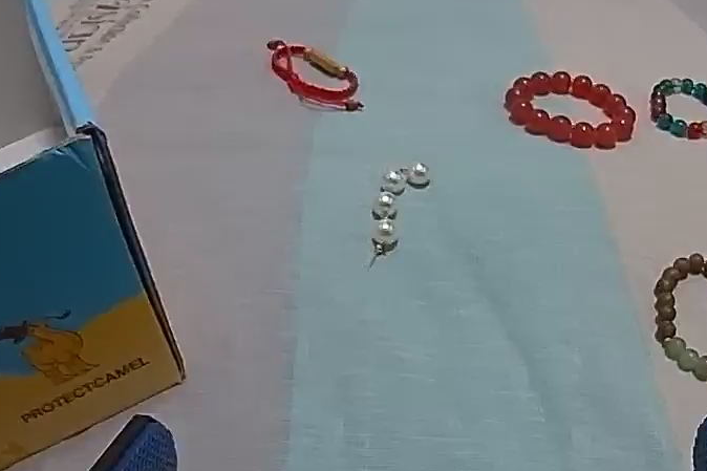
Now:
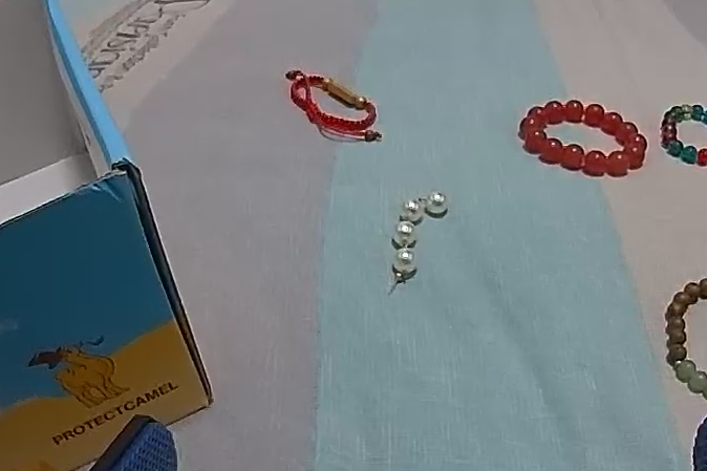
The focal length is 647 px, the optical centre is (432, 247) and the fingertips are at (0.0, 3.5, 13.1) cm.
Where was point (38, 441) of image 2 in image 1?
[6, 420]
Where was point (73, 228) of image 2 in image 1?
[36, 196]
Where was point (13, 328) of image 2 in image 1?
out of view
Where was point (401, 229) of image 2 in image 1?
[381, 200]
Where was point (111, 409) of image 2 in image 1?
[80, 386]
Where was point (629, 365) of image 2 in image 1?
[615, 342]
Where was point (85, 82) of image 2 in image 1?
[56, 50]
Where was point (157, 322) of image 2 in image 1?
[126, 295]
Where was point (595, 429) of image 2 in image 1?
[579, 408]
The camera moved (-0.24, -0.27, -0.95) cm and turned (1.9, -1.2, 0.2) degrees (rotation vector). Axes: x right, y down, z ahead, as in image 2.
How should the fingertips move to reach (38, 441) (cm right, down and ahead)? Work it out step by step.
Match in image 1: (6, 420)
Lens distortion: too large to triangulate
Depth ≈ 19.7 cm
Right of the camera ≈ -14.4 cm
Down from the camera ≈ 7.1 cm
Offset = (right, down, depth) - fingertips = (-14.4, 7.1, 19.7) - (0.0, 3.5, 13.1) = (-14.4, 3.6, 6.6) cm
Would closing now pinch that exact spot? no
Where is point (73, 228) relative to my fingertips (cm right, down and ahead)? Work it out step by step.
Match in image 1: (36, 196)
Lens distortion: too large to triangulate
Depth ≈ 16.4 cm
Right of the camera ≈ -10.2 cm
Down from the camera ≈ -0.6 cm
Offset = (right, down, depth) - fingertips = (-10.2, -0.6, 16.4) - (0.0, 3.5, 13.1) = (-10.2, -4.1, 3.3) cm
Would closing now pinch that exact spot? no
